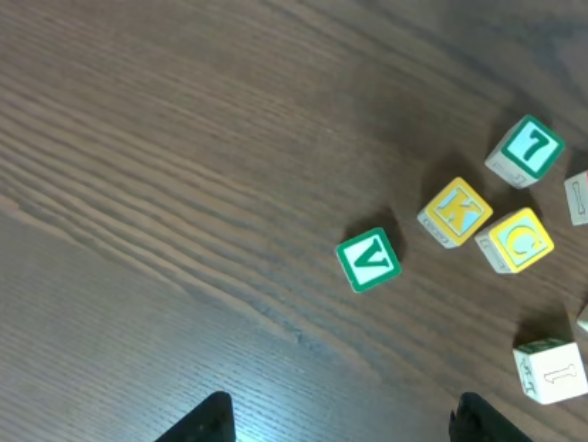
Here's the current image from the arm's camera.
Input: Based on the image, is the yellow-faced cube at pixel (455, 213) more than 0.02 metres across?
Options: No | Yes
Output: Yes
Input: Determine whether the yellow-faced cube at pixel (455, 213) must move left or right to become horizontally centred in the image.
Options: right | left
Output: left
